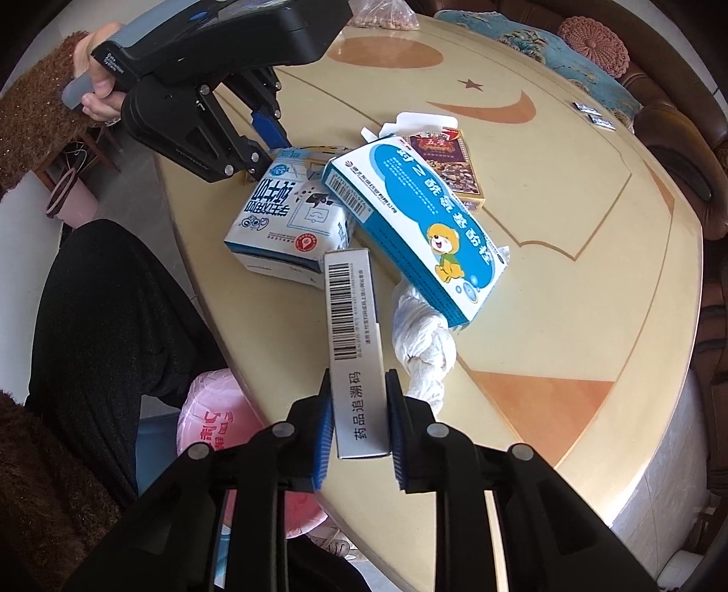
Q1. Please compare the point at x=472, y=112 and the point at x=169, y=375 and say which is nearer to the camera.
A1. The point at x=472, y=112

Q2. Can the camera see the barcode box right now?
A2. Yes

